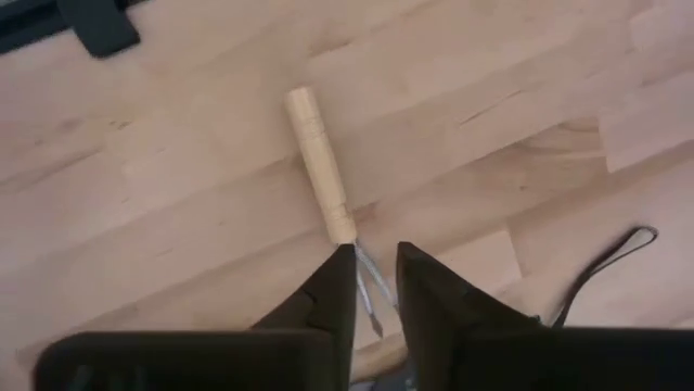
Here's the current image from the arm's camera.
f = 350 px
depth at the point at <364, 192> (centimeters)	22
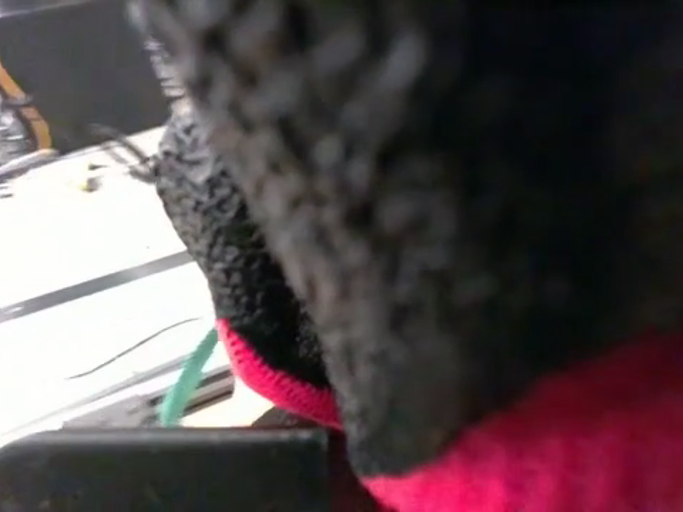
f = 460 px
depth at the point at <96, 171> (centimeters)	204
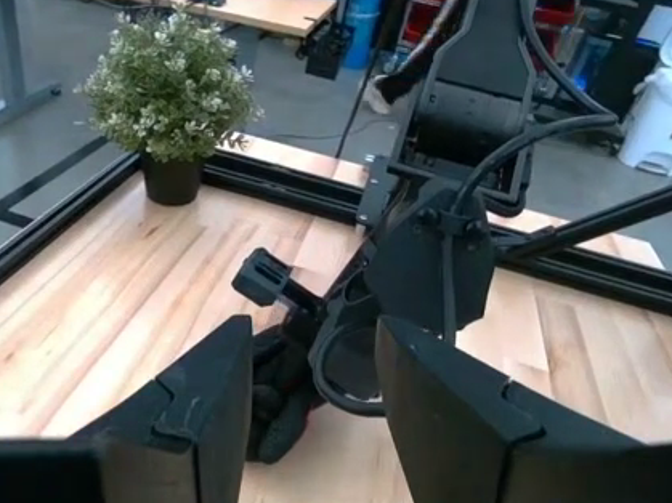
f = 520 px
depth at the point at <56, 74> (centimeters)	301
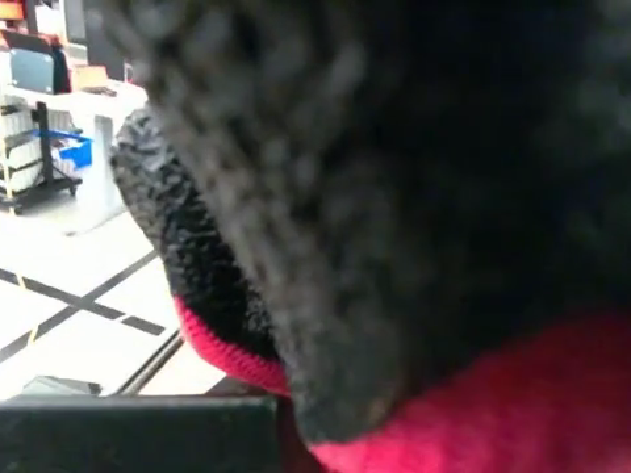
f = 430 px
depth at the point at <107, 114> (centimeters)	209
